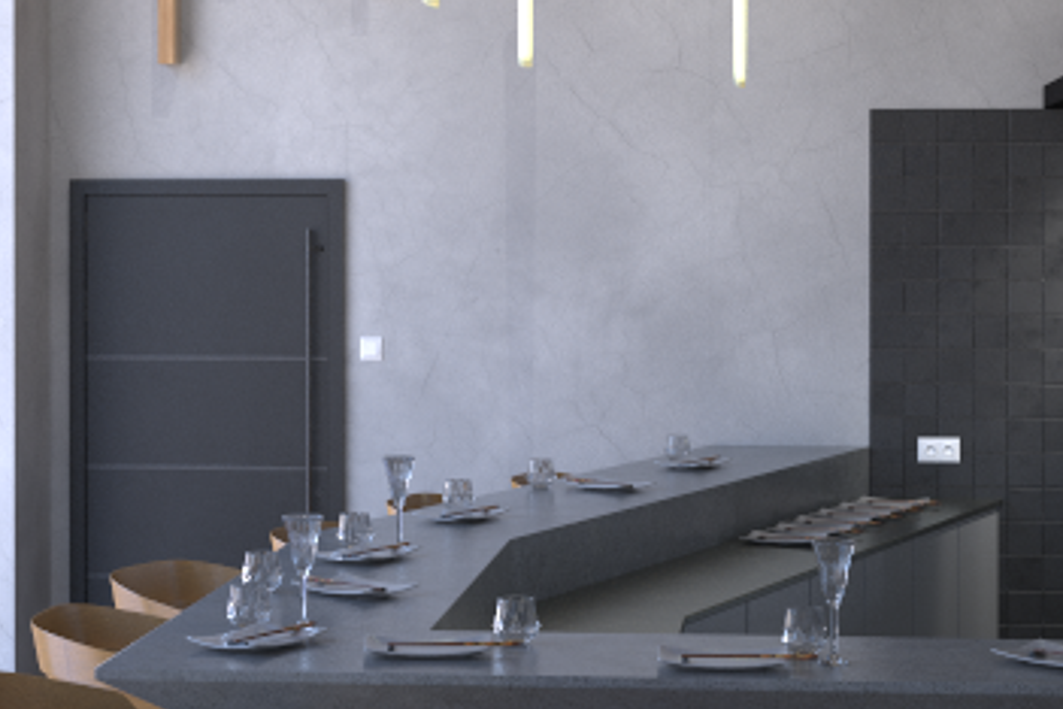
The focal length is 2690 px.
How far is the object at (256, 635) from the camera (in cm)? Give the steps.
Edges: (194, 646), (326, 631)
Actual span ≈ 25.7 cm
Apparent span = √((326 − 194)² + (646 − 631)²) = 133 px
Distance from the camera = focal length × actual span / apparent span = 2690 × 25.7 / 133 = 519.8 cm
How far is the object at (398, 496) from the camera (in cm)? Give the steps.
Edges: (407, 454), (397, 551)
Actual span ≈ 24.1 cm
Apparent span = √((407 − 397)² + (551 − 454)²) = 98 px
Distance from the camera = focal length × actual span / apparent span = 2690 × 24.1 / 98 = 661.5 cm
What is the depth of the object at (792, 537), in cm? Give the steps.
Edges: (746, 536), (843, 531)
Actual span ≈ 29.9 cm
Apparent span = √((843 − 746)² + (536 − 531)²) = 97 px
Distance from the camera = focal length × actual span / apparent span = 2690 × 29.9 / 97 = 829.2 cm
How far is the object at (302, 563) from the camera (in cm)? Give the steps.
Edges: (304, 512), (304, 624)
Actual span ≈ 22.4 cm
Apparent span = 624 − 512 = 112 px
Distance from the camera = focal length × actual span / apparent span = 2690 × 22.4 / 112 = 538.0 cm
